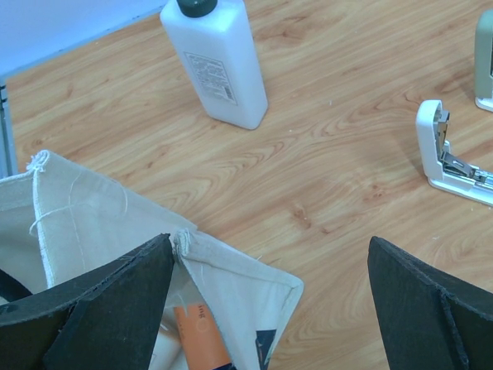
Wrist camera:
Query: how much further forward from the jaw tips to the beige cloth bag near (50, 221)
Use millimeters. No need to be exact.
Result: Approx. 13 mm.
Query: Does the beige cloth bag lie left or right of the jaws?
Result: Should be left.
